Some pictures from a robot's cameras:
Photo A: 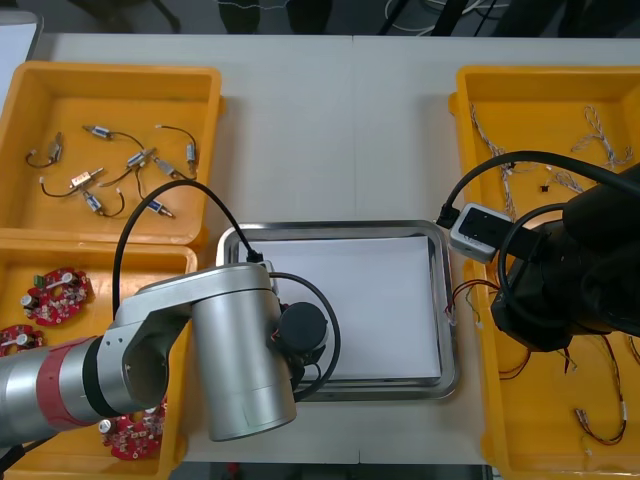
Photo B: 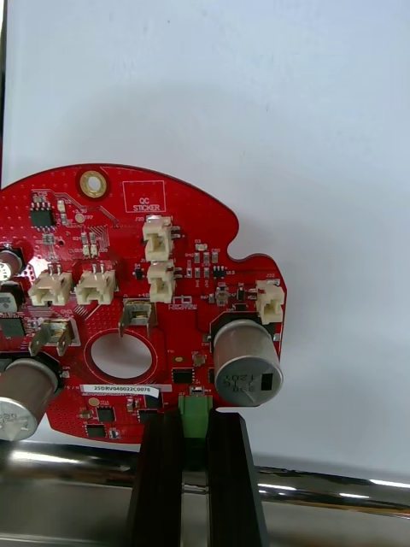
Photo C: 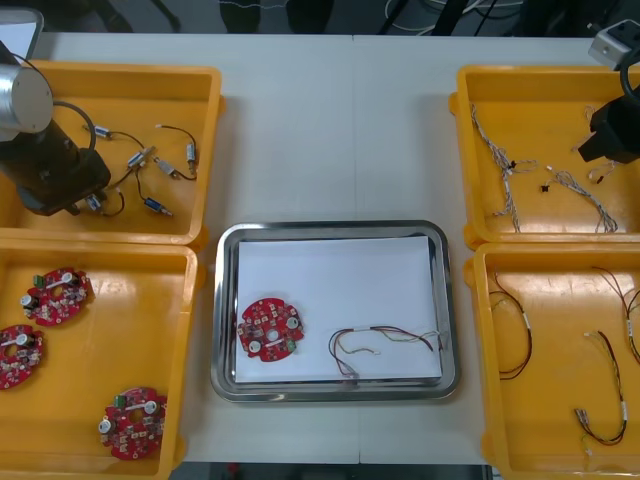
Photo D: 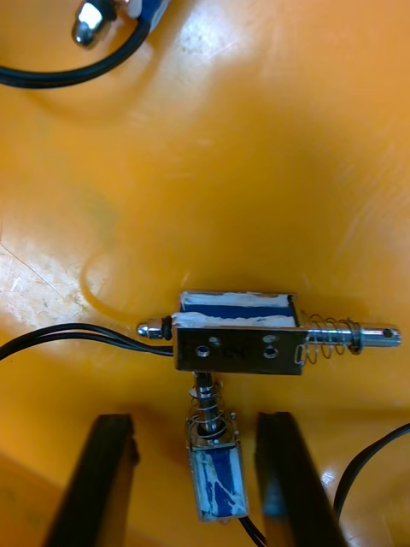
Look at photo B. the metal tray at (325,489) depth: 15.3 cm
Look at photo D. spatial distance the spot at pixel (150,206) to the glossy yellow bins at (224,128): 2.4 cm
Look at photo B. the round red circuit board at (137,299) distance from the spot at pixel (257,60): 7.6 cm
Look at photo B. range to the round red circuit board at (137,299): 9.8 cm
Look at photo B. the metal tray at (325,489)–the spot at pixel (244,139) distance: 15.7 cm
